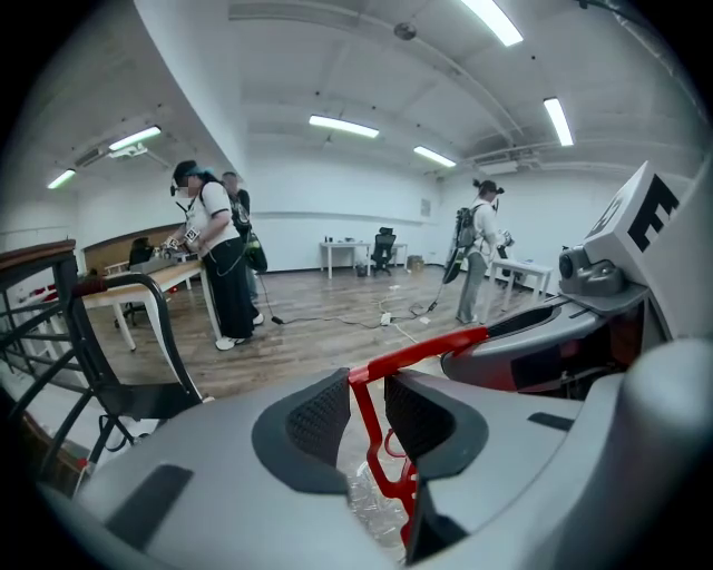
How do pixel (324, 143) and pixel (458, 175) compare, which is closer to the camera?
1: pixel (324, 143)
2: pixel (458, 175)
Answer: 1: pixel (324, 143)
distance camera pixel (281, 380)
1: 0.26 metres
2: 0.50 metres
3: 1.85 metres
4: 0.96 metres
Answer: 4: 0.96 metres
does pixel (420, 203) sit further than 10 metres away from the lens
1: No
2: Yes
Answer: 1: No
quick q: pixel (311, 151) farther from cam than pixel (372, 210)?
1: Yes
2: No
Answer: 2: No
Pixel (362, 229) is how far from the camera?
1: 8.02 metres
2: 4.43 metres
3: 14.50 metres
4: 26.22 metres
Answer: 2: 4.43 metres
